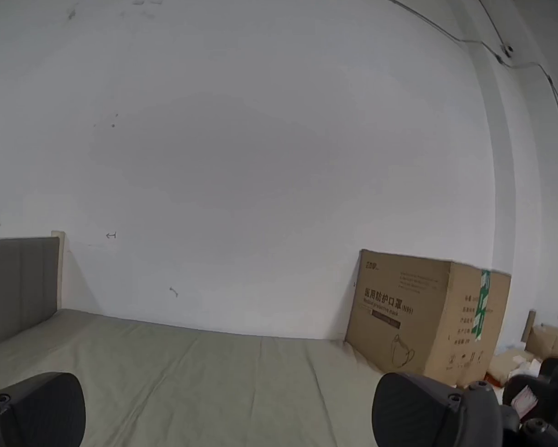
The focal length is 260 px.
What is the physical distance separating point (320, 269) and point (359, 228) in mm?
311

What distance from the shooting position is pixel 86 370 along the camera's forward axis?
51.7 cm

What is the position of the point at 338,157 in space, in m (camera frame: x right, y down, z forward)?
(0.320, -0.346, 1.345)

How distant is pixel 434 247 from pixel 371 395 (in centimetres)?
110.8

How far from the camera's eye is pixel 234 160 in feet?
3.933

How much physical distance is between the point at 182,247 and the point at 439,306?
3.538ft

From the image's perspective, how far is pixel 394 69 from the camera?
4.944 feet

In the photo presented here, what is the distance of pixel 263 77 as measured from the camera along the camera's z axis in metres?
1.263

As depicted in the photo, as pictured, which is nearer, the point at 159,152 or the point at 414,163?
the point at 159,152

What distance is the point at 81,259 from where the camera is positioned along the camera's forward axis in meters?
0.976

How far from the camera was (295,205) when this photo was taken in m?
1.268

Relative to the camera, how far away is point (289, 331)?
4.054ft

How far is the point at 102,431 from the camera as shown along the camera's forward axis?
1.069ft

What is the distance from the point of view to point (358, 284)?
1.337m

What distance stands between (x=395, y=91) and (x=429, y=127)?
0.330 m

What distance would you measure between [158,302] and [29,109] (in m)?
1.341

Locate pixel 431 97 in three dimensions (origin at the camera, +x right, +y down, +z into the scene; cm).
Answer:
(113.8, -92.0, 158.2)

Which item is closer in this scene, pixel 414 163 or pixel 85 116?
pixel 85 116

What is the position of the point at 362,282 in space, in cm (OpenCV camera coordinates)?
(44.3, 29.6, 130.3)

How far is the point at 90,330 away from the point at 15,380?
465 mm

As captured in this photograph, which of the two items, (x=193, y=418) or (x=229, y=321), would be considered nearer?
(x=193, y=418)
